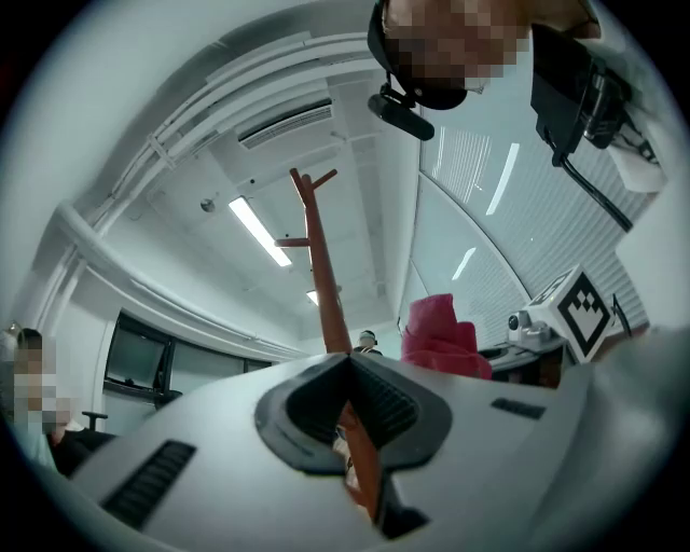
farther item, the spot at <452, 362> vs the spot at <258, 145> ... the spot at <258, 145>
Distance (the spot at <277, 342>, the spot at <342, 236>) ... 2.59 m
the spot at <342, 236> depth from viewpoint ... 2.86 m
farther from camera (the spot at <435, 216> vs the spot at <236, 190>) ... the spot at <236, 190>
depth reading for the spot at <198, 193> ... 1.61 m
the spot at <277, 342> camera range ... 3.23 m
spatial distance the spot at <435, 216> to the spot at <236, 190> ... 2.28 m
